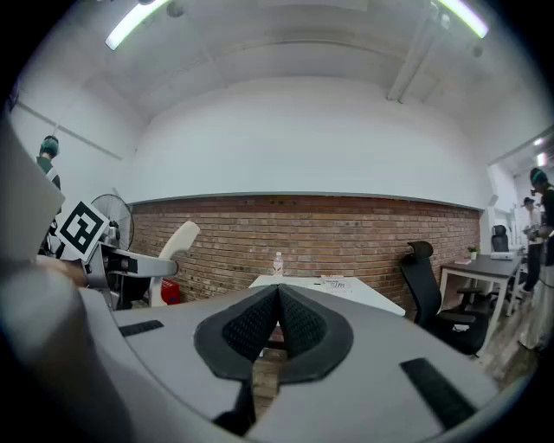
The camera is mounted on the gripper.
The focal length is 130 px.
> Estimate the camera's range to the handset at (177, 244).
The camera is 191 millimetres from the handset at (177, 244).
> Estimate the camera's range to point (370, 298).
The camera is 565 millimetres from point (370, 298).
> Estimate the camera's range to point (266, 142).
The camera is 1042 millimetres from point (266, 142).
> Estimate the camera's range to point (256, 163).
The camera is 1034 millimetres from point (256, 163).
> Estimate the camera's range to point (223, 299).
The camera is 79 millimetres from point (223, 299).
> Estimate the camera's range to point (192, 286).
The camera is 1152 millimetres from point (192, 286).
